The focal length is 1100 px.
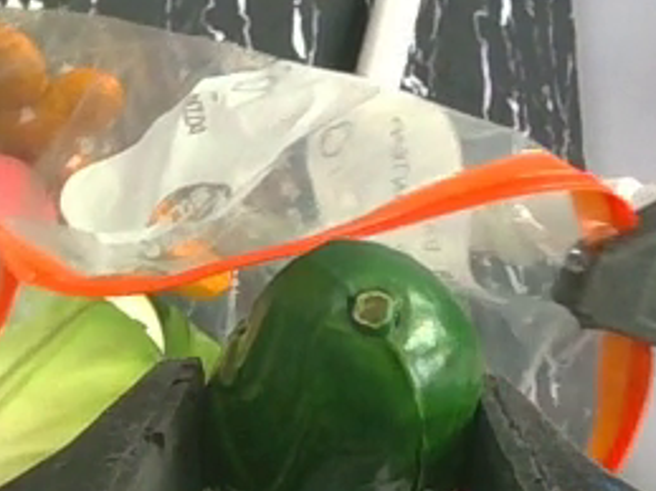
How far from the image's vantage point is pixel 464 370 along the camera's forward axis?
128 millimetres

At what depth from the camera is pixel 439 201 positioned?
0.625 ft

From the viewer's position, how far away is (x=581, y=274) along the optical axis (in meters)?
0.20

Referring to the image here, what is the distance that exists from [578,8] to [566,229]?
0.72 metres

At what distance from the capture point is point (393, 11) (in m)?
0.61

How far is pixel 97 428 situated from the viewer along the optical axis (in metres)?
0.12

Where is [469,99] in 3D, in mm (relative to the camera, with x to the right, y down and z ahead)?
(93, -95, 718)

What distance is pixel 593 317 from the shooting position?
0.20m

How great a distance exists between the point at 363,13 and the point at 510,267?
0.44 meters

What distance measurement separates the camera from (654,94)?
2.871 ft

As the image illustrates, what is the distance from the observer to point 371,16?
0.61m

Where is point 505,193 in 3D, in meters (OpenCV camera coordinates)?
(0.031, -0.009, 0.193)

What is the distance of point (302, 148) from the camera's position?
0.698ft

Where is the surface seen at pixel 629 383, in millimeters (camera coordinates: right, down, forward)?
(62, 28, 222)
